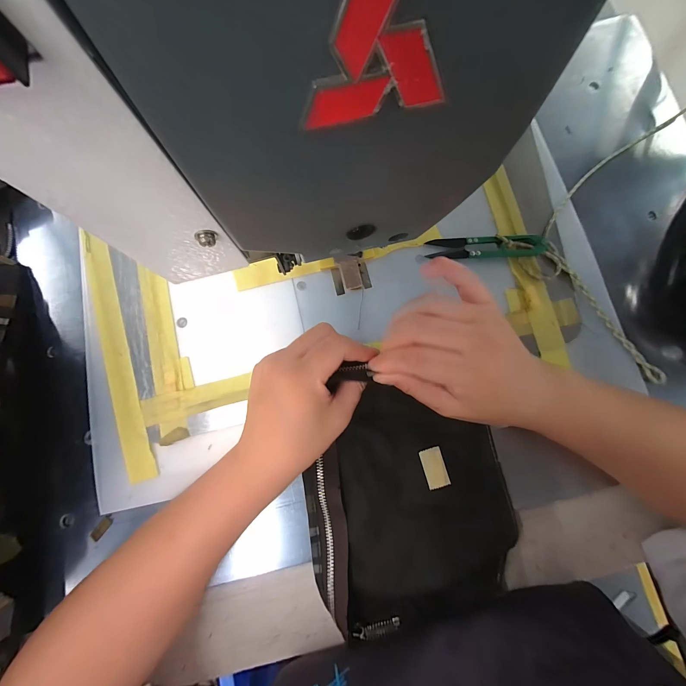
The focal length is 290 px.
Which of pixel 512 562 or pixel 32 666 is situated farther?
pixel 512 562

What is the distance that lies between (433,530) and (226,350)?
0.236 m

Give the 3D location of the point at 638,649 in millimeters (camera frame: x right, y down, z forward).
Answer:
(180, 187, 178)

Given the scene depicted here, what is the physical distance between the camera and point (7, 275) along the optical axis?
10.54 inches

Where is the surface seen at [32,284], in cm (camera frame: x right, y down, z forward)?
(-29.6, -5.6, 27.9)

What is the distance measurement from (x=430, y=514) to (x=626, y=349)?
9.04 inches

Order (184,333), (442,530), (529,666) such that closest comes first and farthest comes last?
1. (529,666)
2. (442,530)
3. (184,333)

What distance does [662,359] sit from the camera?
0.293m

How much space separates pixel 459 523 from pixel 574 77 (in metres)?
0.458

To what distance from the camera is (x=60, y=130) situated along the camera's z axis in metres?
0.069

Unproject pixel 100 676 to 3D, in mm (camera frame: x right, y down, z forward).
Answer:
(-145, 199, 174)

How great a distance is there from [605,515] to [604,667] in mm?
116

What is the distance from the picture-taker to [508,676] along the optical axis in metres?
0.175

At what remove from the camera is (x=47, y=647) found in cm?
17.9

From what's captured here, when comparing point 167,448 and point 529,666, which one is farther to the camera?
point 167,448

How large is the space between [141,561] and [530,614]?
0.266 metres

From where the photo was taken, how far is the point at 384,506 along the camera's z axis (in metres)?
0.245

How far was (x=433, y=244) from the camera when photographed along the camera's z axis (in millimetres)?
285

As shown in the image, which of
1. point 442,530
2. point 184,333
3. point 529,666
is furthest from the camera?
point 184,333

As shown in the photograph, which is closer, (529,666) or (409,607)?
(529,666)

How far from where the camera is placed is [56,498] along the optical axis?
26.1cm

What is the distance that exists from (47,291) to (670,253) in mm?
612

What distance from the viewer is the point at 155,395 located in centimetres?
25.9
